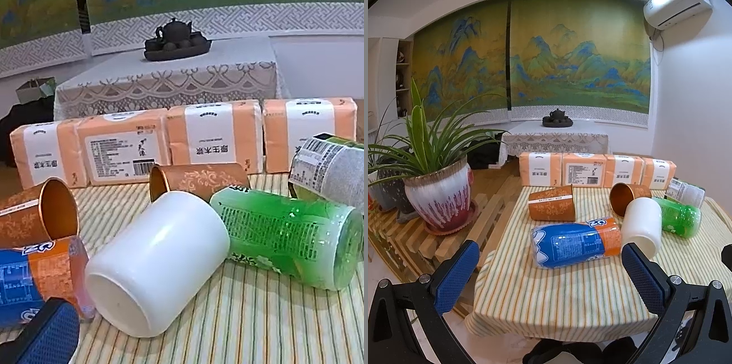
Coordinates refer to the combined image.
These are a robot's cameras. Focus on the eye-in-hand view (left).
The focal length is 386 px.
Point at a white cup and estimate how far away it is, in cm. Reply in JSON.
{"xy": [158, 263], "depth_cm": 24.2}
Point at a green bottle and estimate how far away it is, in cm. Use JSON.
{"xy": [291, 235], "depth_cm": 27.4}
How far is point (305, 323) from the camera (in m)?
0.266
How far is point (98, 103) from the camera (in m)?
1.137
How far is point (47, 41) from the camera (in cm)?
167.1
